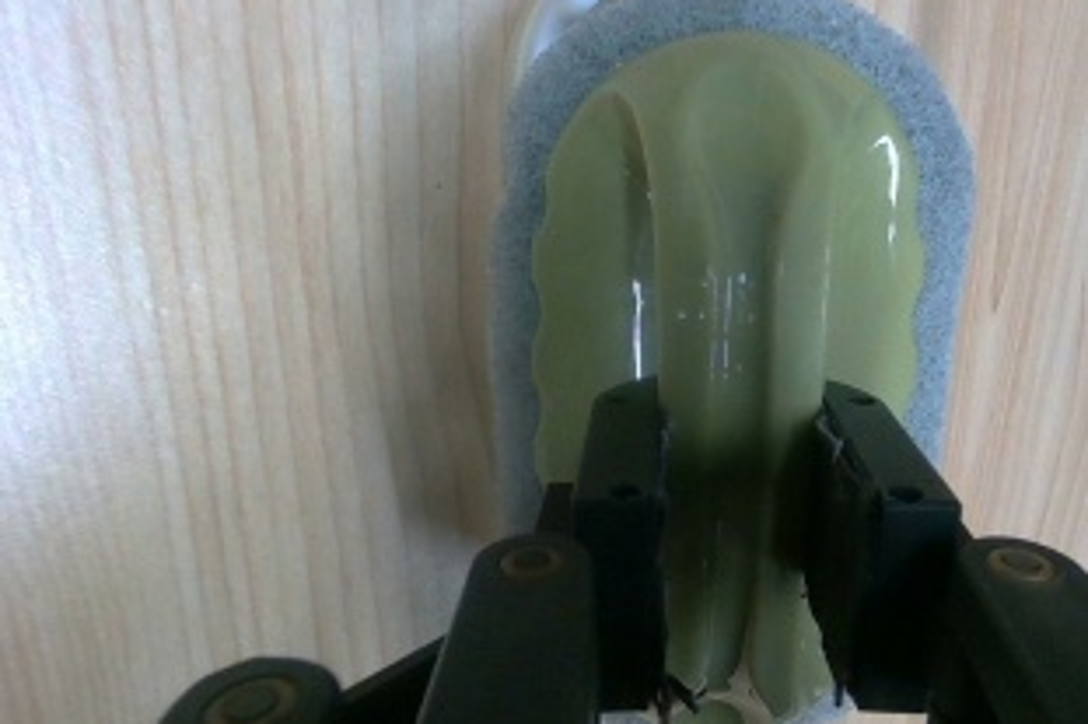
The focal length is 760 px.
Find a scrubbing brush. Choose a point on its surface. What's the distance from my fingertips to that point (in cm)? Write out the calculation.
Where the fingertips would meet: at (716, 456), depth ≈ 11.2 cm
Scrubbing brush: at (736, 215), depth ≈ 8.9 cm
Ahead = object depth − fingertip depth = 8.9 − 11.2 = -2.3 cm
Right of the fingertips ≈ 0.1 cm
Down from the fingertips ≈ -3.0 cm
Distance = √(ahead² + right² + down²) = √((-2.3)² + 0.1² + (-3.0)²) = 3.8 cm
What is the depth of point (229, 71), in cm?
12.8
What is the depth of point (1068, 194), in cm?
24.9
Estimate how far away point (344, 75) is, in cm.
13.7
